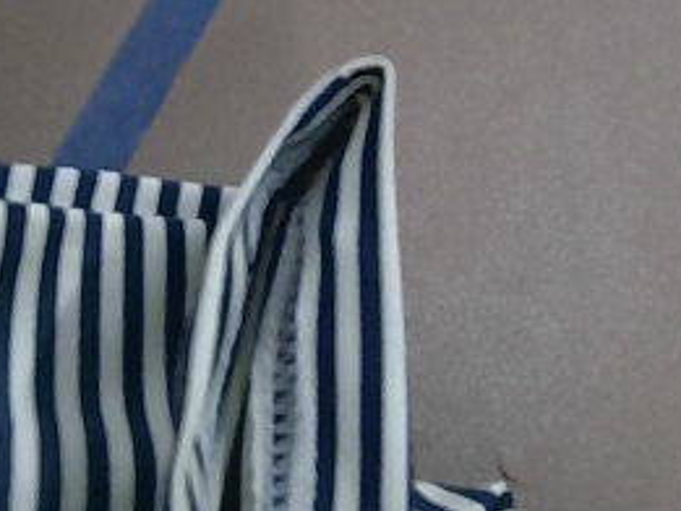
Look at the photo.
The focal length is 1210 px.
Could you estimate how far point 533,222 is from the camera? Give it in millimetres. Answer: 203 millimetres
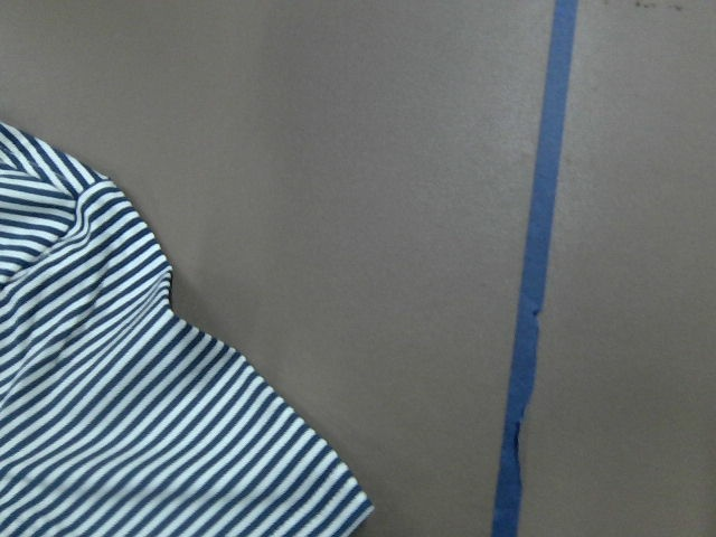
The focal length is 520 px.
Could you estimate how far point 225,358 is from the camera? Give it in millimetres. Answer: 222 millimetres
